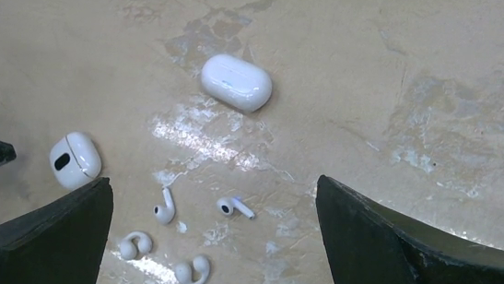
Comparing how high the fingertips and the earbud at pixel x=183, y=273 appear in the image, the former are higher.
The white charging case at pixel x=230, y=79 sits 0.175 m from the gripper's fingertips.
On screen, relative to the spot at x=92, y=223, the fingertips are higher.
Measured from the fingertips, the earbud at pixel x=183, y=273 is 0.163 m away.
